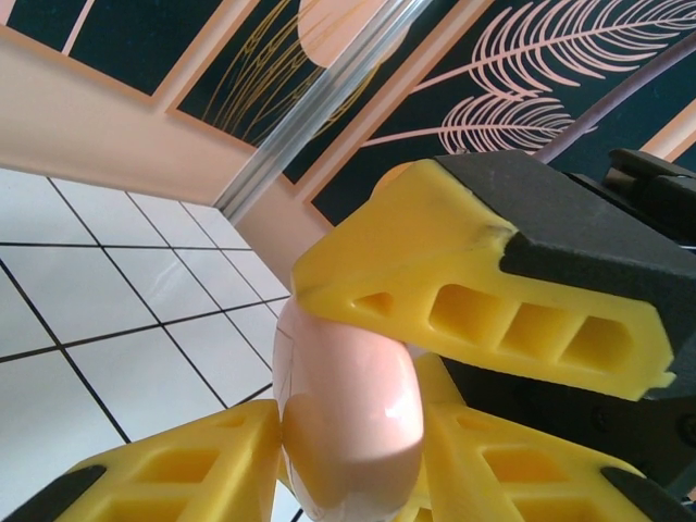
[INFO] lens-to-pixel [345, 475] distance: 7.0 centimeters.
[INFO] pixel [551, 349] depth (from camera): 7.3 centimeters.
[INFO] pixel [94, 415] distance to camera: 27.5 centimeters.
